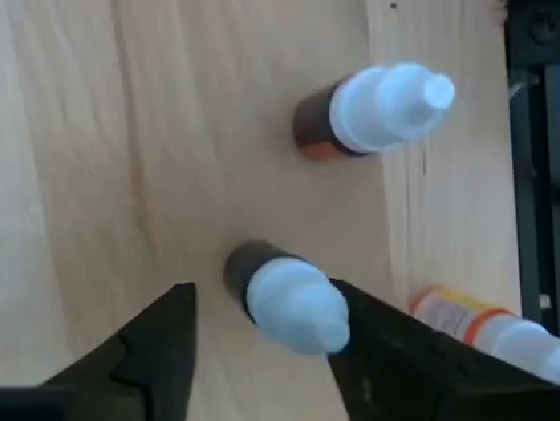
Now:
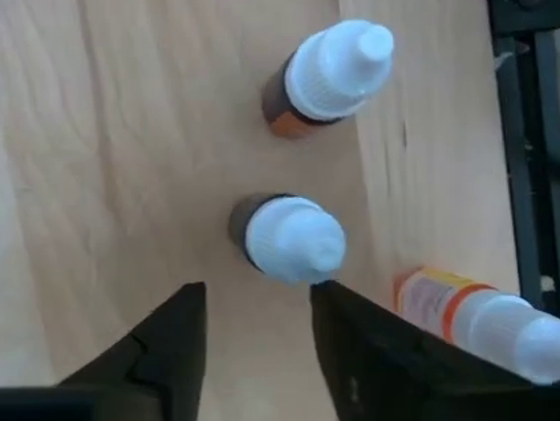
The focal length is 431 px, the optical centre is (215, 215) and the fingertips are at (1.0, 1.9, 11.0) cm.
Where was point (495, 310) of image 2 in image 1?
[517, 338]
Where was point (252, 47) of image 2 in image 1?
[285, 72]
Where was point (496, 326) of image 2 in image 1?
[520, 351]
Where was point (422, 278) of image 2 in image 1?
[439, 299]
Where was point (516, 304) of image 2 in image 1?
[535, 331]
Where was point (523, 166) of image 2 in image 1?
[529, 190]
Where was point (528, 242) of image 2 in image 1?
[530, 262]
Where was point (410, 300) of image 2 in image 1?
[428, 320]
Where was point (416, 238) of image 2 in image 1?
[430, 259]
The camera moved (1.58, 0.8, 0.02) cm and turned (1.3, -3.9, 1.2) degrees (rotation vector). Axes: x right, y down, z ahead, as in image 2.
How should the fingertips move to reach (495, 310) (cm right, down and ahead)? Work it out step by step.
In image 1: (517, 338)
Lens distortion: small
Corrected for the turn = (517, 338) rotated by (-1.3, 3.9, -1.2) degrees = (568, 348)
Parallax in x = 568 - 495 = 73 px
Pixels from centre = 568 - 215 = 353 px
Depth = (focal length * move right - pixels from centre * move ahead) / parallax = (431 * 1.58 - 353 * 0.02) / 73 = (680.98 - 7.06) / 73 = 673.92 / 73 = 9.2 cm
Right of the camera = (x - centre x) * depth / focal length = (495 - 215) * 9.2 / 431 = 6.0 cm
Down from the camera = (y - centre y) * depth / focal length = (310 - 215) * 9.2 / 431 = 2.0 cm
Offset = (right, down, depth) - fingertips = (6.0, 2.0, 9.2) - (1.0, 1.9, 11.0) = (5.0, 0.1, -1.8) cm
Would the fingertips close on that exact spot? no
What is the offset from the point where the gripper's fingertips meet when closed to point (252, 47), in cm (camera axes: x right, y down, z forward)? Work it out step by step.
In image 1: (285, 72)
Lens distortion: small
Corrected for the turn = (285, 72) rotated by (-1.3, 3.9, -1.2) degrees = (312, 79)
Parallax in x = 312 - 252 = 60 px
Pixels from centre = 312 - 215 = 97 px
Depth = (focal length * move right - pixels from centre * move ahead) / parallax = (431 * 1.58 - 97 * 0.02) / 60 = (680.98 - 1.94) / 60 = 679.04 / 60 = 11.3 cm
Right of the camera = (x - centre x) * depth / focal length = (252 - 215) * 11.3 / 431 = 1.0 cm
Down from the camera = (y - centre y) * depth / focal length = (47 - 215) * 11.3 / 431 = -4.4 cm
Offset = (right, down, depth) - fingertips = (1.0, -4.4, 11.3) - (1.0, 1.9, 11.0) = (0.0, -6.3, 0.3) cm
Would the fingertips close on that exact spot? no
